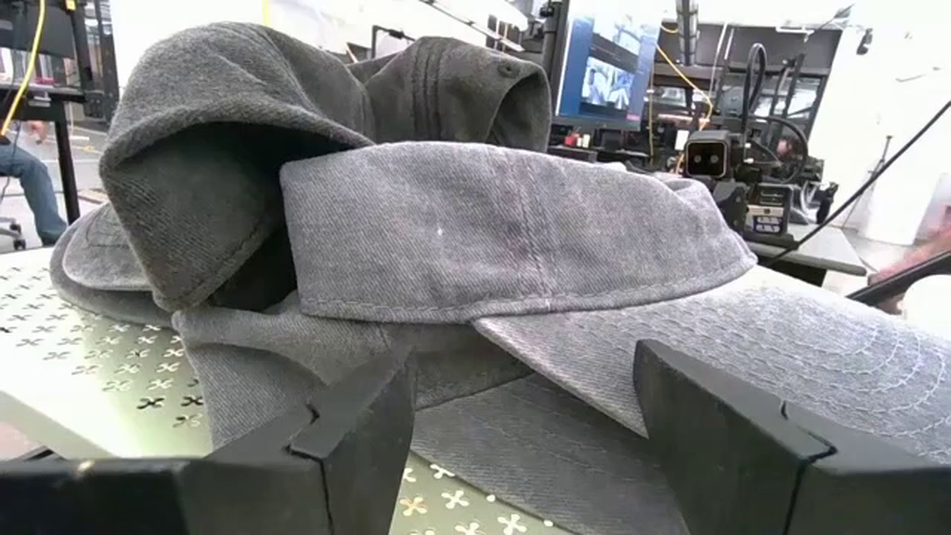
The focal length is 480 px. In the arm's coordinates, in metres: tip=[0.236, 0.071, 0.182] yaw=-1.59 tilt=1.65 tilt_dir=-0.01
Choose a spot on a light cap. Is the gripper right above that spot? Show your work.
Light cap: at (519, 223)
Where the gripper would land: (504, 480)
Offset right in the picture ≈ -0.003 m
Offset up in the picture ≈ 0.027 m
Picture right, in the arm's axes = (cos(yaw), sin(yaw)) = (cos(-1.59), sin(-1.59)) = (-0.019, -1.000)
Picture up, in the arm's axes = (-sin(yaw), cos(yaw)) = (1.000, -0.019)
Move = offset right × picture right + offset up × picture up = -0.003 × (-0.019, -1.000) + 0.027 × (1.000, -0.019) = (0.027, 0.002) m
Goal = tip + move = (0.236, 0.071) + (0.027, 0.002) = (0.263, 0.073) m
Distance to move = √(0.027² + 0.002²) = 0.027 m
Lined up (within 0.02 m)? 0.027 ≥ 0.02, so no
